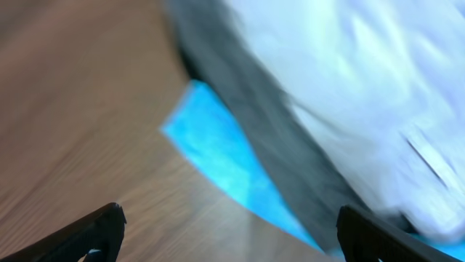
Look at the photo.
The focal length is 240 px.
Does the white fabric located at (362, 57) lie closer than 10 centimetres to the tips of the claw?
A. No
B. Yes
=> A
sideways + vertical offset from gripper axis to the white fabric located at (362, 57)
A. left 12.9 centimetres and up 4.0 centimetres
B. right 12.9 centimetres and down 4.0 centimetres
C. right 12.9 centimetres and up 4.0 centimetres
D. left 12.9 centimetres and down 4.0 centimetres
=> C
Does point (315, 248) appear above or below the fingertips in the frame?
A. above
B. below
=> B
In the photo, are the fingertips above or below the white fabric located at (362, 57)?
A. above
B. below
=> B
